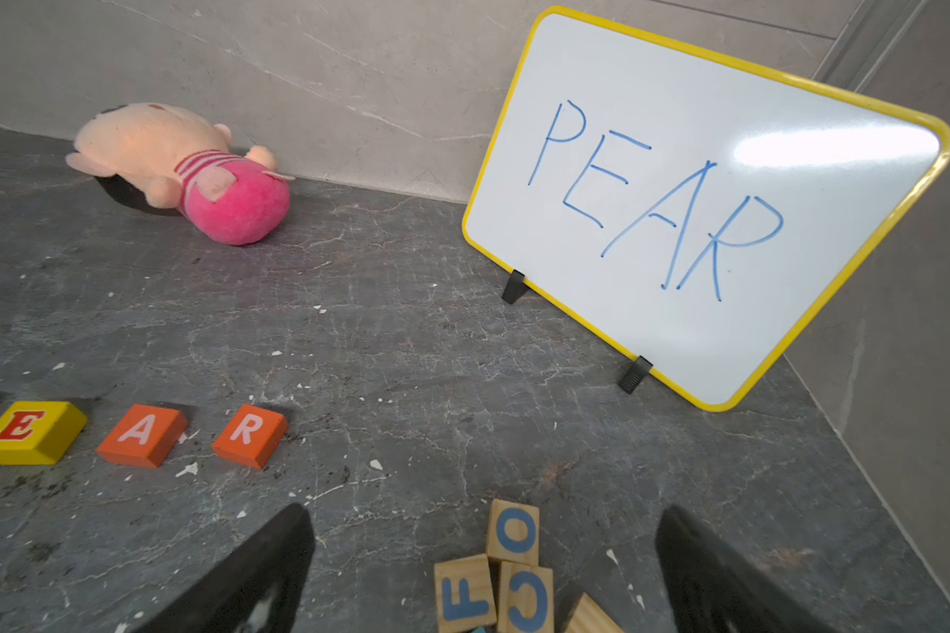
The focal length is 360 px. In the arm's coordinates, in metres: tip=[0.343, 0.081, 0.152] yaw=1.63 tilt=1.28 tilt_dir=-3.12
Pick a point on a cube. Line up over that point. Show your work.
Cube: at (511, 545)
Going straight down, the gripper lands at: (455, 616)
Offset right in the image: about 0.030 m
Offset up in the image: about 0.031 m
Image right, in the arm's axes = (cos(yaw), sin(yaw)) = (cos(1.63), sin(1.63)) = (-0.059, 0.998)
Image up, in the arm's axes = (-sin(yaw), cos(yaw)) = (-0.998, -0.059)
Move = offset right * image right + offset up * image up = 0.030 * (-0.059, 0.998) + 0.031 * (-0.998, -0.059) = (-0.033, 0.028) m
Goal = tip + move = (0.343, 0.081) + (-0.033, 0.028) = (0.310, 0.109) m
Distance to move = sqrt((-0.033)^2 + 0.028^2) = 0.043 m
Already lined up (within 0.02 m)? 0.043 >= 0.02, so no
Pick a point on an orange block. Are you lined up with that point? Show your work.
Orange block: at (246, 443)
Going straight down, the gripper lands at: (455, 616)
Offset right in the image: about -0.138 m
Offset up in the image: about 0.075 m
Image right, in the arm's axes = (cos(yaw), sin(yaw)) = (cos(1.63), sin(1.63)) = (-0.059, 0.998)
Image up, in the arm's axes = (-sin(yaw), cos(yaw)) = (-0.998, -0.059)
Move = offset right * image right + offset up * image up = -0.138 * (-0.059, 0.998) + 0.075 * (-0.998, -0.059) = (-0.067, -0.142) m
Goal = tip + move = (0.343, 0.081) + (-0.067, -0.142) = (0.276, -0.061) m
Distance to move = sqrt((-0.067)^2 + (-0.142)^2) = 0.157 m
Lined up (within 0.02 m)? 0.157 >= 0.02, so no
